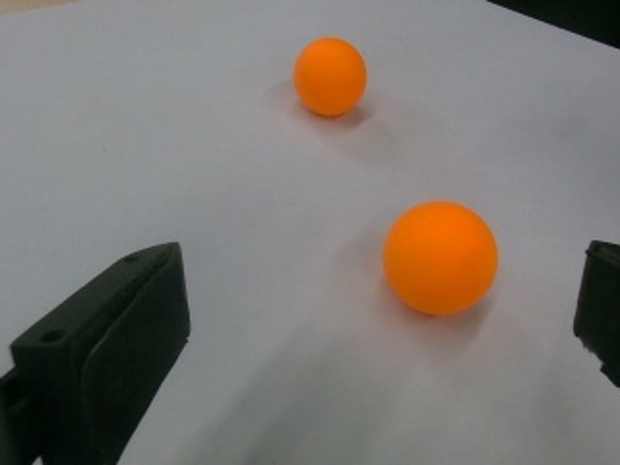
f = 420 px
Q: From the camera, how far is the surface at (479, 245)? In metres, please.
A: It's roughly 0.13 m from the lens.
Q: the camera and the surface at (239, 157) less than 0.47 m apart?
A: yes
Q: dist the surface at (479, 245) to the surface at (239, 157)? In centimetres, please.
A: It's about 12 cm.
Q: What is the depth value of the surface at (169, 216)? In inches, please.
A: Somewhere near 7 in.
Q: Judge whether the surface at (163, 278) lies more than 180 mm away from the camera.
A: no
